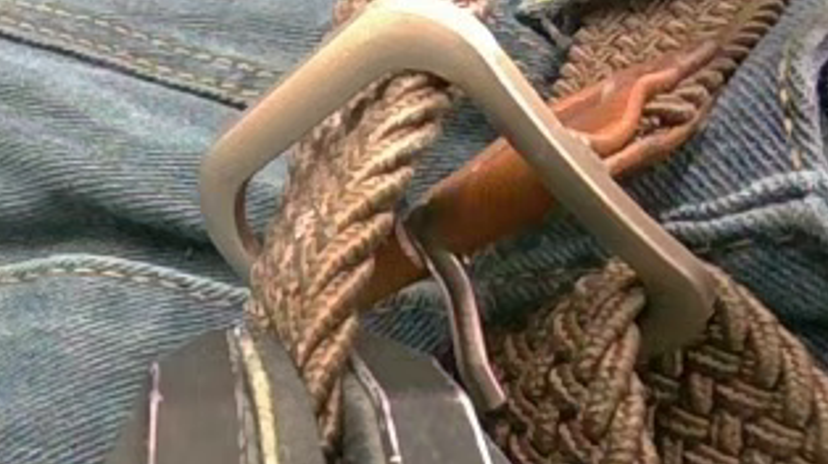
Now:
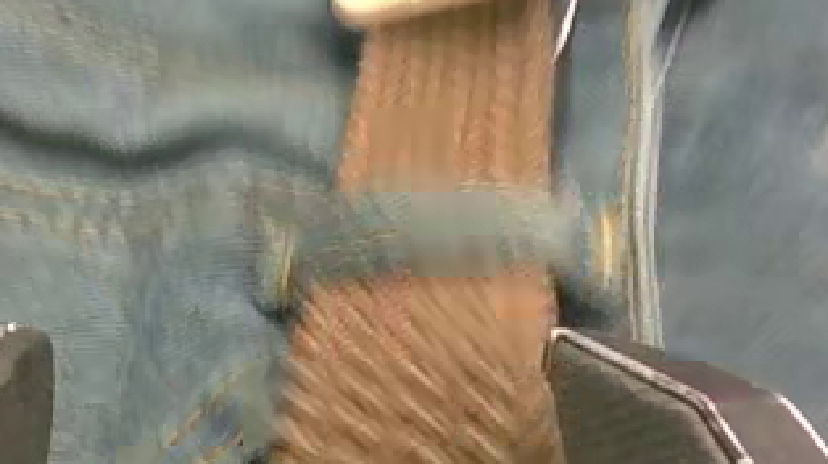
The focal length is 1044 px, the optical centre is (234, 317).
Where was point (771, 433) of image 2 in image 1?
on the gripper
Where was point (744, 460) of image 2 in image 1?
on the gripper
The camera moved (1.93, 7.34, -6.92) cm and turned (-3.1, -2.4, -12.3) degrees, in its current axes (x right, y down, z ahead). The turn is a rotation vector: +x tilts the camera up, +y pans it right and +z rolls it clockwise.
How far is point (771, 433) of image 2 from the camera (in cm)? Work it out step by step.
Match in image 1: it moves with the camera, so can't triangulate
Estimated depth ≈ 7.0 cm
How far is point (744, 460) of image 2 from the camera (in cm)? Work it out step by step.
Match in image 1: it moves with the camera, so can't triangulate
Estimated depth ≈ 6.8 cm
